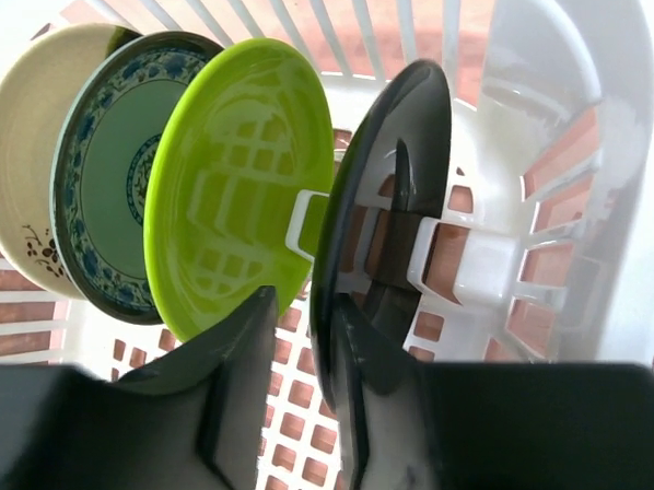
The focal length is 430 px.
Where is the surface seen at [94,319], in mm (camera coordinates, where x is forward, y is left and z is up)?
(325, 179, -58)

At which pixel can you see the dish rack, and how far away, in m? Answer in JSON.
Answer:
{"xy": [582, 93], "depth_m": 0.138}

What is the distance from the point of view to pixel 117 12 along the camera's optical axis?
219mm

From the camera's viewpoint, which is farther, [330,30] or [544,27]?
[330,30]

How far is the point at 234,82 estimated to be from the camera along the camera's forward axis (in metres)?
0.172

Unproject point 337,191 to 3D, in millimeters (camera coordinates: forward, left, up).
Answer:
(131, -3, 16)

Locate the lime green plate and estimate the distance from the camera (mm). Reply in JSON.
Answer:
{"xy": [243, 179], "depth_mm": 197}

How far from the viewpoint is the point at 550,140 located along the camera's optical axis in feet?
0.576

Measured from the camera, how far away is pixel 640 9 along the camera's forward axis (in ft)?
0.344

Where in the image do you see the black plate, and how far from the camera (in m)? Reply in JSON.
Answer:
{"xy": [390, 170], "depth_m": 0.200}

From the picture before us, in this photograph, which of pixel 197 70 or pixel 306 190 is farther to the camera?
pixel 306 190

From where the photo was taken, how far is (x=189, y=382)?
6.8 cm

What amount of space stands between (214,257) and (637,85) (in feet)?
0.518

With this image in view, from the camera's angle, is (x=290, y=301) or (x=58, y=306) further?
(x=58, y=306)

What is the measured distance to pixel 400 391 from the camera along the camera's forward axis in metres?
0.039

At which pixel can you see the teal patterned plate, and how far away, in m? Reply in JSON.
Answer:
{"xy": [106, 179], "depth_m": 0.194}

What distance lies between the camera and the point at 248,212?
20.8cm

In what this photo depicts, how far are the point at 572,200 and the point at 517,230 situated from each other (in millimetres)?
72

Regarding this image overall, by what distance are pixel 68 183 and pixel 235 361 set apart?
127 millimetres

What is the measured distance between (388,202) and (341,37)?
3.66 inches

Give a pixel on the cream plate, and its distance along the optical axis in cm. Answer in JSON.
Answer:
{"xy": [19, 170], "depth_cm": 19.4}

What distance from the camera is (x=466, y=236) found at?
0.220 meters
